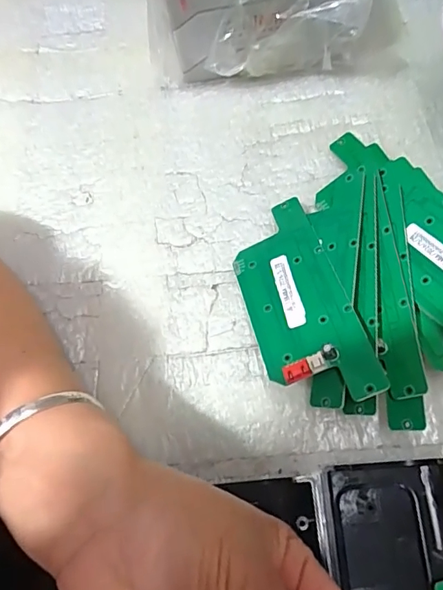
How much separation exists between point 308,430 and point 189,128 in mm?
218

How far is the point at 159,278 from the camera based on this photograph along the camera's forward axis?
30.3 cm

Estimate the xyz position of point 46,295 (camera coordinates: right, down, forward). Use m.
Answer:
(-0.110, 0.000, 0.305)

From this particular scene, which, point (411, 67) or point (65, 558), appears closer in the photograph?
point (65, 558)

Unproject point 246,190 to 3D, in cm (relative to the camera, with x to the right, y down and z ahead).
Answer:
(1.7, -7.0, 31.8)

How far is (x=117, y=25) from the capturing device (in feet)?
1.233

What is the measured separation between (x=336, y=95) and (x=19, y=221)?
236 mm

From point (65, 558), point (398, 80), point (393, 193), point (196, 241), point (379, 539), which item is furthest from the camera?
point (398, 80)

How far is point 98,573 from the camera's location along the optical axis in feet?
0.558

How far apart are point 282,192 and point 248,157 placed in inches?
1.41

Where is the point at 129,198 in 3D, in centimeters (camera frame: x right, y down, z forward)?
(-6.2, -6.5, 32.1)

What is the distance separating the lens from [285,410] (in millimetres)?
271

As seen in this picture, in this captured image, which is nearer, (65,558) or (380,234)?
(65,558)

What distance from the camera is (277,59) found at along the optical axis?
0.330 meters

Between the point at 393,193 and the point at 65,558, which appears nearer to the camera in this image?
the point at 65,558

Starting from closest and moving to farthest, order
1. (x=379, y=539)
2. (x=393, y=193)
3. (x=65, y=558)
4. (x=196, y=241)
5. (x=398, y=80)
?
(x=65, y=558), (x=379, y=539), (x=393, y=193), (x=196, y=241), (x=398, y=80)

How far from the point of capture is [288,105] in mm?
341

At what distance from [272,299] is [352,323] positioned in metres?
0.049

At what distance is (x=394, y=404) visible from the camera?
244 millimetres

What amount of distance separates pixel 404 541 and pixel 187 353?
15.0cm

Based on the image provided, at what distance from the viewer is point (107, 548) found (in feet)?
0.558

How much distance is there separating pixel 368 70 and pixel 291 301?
0.647 ft

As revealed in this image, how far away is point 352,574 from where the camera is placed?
0.243 meters
